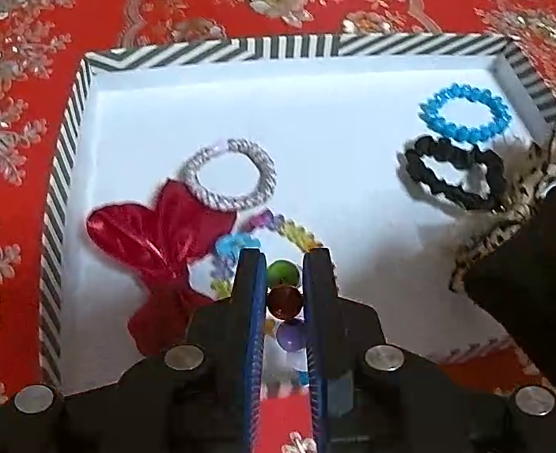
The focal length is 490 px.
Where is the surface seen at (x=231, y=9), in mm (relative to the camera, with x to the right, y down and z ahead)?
(-42, -190, 397)

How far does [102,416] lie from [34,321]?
0.195 m

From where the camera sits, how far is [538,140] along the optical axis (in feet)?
1.057

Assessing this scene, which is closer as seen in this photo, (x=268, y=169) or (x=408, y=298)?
(x=408, y=298)

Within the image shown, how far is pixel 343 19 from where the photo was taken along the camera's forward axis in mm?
394

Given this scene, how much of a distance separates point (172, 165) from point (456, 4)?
12.86 inches

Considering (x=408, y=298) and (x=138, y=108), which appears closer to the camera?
(x=408, y=298)

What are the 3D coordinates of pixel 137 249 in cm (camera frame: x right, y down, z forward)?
(-7.0, 1.3, 23.6)

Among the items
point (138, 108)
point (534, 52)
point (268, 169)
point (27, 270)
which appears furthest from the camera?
point (534, 52)

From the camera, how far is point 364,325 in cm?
9.8

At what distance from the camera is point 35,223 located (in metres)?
0.275

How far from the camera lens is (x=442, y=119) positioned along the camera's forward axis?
321mm

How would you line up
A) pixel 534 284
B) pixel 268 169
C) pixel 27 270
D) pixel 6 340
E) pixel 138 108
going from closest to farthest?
pixel 534 284 → pixel 6 340 → pixel 27 270 → pixel 268 169 → pixel 138 108

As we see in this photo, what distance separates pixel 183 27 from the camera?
1.245ft

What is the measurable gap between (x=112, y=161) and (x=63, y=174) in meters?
0.044

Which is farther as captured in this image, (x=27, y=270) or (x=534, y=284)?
(x=27, y=270)

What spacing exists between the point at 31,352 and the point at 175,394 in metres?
0.195

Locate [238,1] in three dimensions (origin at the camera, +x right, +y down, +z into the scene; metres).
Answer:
(-0.037, -0.199, 0.402)

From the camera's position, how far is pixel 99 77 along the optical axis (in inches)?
12.40

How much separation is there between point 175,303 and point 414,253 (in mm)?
136

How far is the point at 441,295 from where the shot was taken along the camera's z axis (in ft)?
0.853

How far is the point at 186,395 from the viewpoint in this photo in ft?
0.273

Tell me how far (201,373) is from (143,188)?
0.221m
